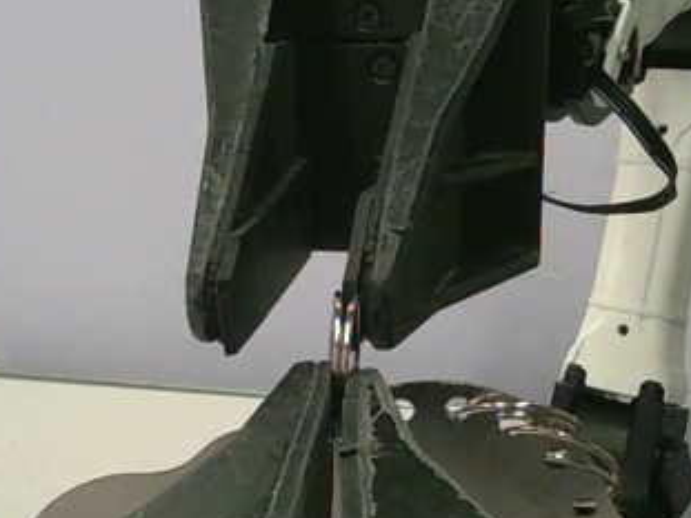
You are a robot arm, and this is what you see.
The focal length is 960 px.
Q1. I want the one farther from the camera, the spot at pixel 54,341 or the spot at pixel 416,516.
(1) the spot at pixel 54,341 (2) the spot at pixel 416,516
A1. (1)

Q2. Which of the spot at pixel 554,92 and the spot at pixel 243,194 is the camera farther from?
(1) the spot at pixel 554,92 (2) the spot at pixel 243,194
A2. (1)

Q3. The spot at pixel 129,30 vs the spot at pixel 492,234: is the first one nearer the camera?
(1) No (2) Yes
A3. (1)

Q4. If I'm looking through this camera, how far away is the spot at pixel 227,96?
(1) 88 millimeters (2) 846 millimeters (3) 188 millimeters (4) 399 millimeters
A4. (3)

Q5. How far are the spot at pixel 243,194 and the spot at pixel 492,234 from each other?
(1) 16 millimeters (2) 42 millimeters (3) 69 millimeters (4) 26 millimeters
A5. (3)

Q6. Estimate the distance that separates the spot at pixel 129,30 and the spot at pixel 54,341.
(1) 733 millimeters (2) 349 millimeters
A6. (2)

